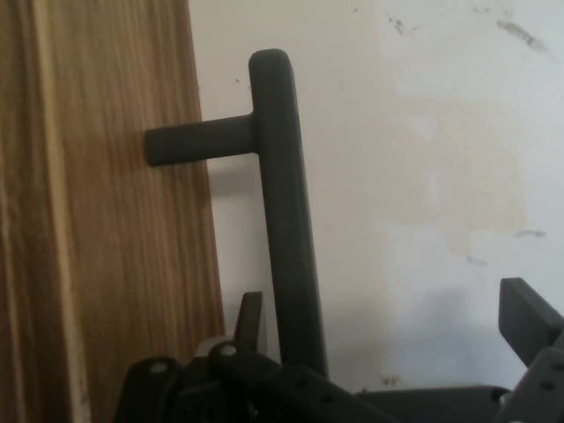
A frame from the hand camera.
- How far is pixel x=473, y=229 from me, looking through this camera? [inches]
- It's about 9.5 in away.
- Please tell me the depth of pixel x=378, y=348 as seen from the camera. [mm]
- Depth: 248 mm.
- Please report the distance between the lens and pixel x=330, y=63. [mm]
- That's 254 mm.
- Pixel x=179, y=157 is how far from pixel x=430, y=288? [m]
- Just about 0.127 m.
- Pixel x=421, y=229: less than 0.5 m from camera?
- Yes
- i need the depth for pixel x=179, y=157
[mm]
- About 201 mm from the camera.
